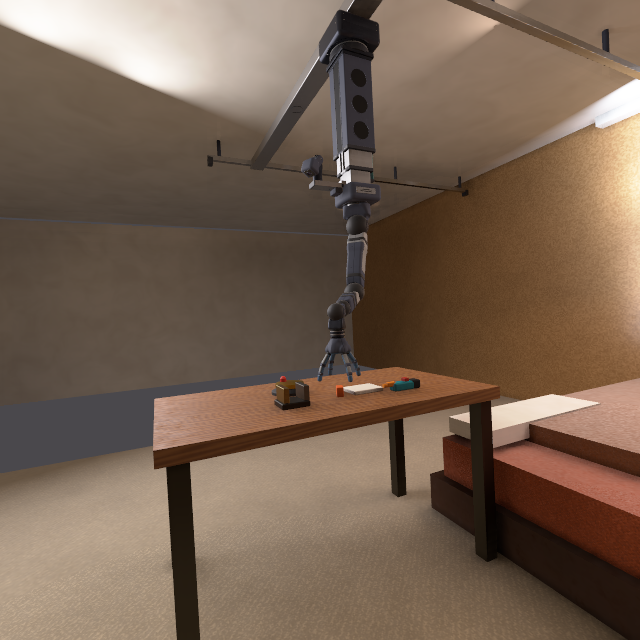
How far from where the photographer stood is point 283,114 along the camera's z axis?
2.407 metres

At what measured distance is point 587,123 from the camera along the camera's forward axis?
10.311 feet

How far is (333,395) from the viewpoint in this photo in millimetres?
1469

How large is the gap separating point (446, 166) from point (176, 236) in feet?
14.042

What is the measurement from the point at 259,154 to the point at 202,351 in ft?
13.003

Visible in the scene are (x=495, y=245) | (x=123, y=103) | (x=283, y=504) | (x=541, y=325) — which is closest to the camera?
(x=283, y=504)

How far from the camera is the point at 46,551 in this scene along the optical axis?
1697 millimetres

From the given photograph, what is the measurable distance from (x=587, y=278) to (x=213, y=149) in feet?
11.797

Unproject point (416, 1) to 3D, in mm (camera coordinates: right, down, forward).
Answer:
(485, -1602, 1804)

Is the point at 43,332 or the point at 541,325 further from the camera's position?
the point at 43,332

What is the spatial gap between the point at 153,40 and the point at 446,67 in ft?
5.793

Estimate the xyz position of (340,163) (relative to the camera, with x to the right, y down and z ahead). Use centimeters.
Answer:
(9.8, -74.6, 170.9)

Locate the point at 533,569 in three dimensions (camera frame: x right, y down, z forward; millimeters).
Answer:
(826, 965, 1388)

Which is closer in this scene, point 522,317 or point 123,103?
point 123,103

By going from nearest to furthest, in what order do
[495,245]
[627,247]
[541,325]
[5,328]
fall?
1. [627,247]
2. [541,325]
3. [495,245]
4. [5,328]

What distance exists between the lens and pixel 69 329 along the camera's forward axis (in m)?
5.328

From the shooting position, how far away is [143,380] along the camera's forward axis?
18.811 feet

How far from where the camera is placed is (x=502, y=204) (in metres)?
3.997

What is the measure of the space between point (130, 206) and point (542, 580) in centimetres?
537.7

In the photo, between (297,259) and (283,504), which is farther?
(297,259)

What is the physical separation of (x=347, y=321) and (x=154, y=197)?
4149 millimetres

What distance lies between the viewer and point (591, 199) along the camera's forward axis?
3190 mm

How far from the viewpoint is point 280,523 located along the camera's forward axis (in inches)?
71.95
